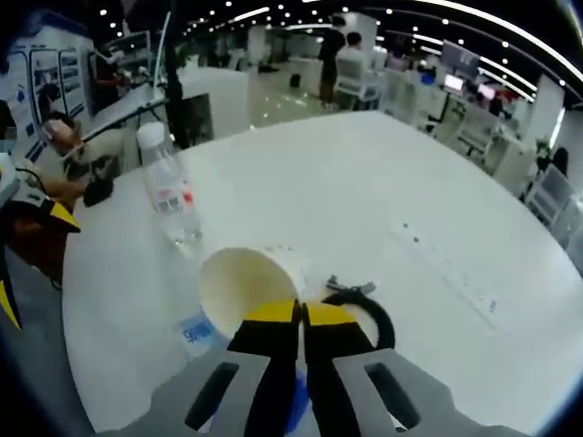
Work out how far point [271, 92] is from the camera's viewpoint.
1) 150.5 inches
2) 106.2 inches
1) 150.5 inches

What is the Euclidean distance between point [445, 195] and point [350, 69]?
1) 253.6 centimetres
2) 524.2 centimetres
1) 253.6 centimetres

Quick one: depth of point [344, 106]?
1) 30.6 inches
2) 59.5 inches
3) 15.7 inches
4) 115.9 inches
4) 115.9 inches

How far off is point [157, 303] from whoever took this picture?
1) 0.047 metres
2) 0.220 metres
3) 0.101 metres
2) 0.220 metres

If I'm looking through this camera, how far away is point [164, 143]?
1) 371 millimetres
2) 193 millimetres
2) 193 millimetres

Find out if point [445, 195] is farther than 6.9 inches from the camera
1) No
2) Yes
2) Yes

